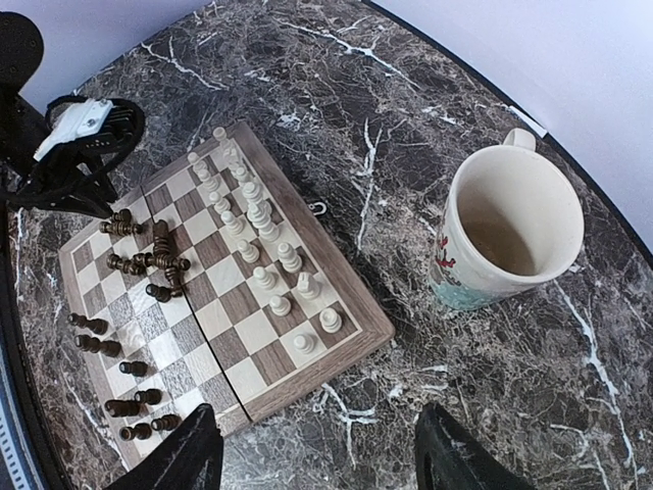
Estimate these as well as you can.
Prompt: The surface at (x=149, y=121) and the surface at (x=62, y=207): which is further from the camera?
Response: the surface at (x=149, y=121)

Prompt: Looking at this photo, what's the depth of the surface at (x=53, y=371), in cm?
Response: 32.6 centimeters

Prompt: Along the viewing direction, how far away is the surface at (x=481, y=36), in cm?
Response: 37.6 centimeters

Prompt: Using depth, how far is the surface at (x=497, y=425) from the surface at (x=62, y=207), in cm?
Response: 45.7 centimeters

Prompt: what is distance of the surface at (x=497, y=425) to the camera
Use cm.
Response: 25.8 centimeters

Prompt: Report the depth value at the surface at (x=189, y=78). Use cm.
Response: 46.8 centimeters

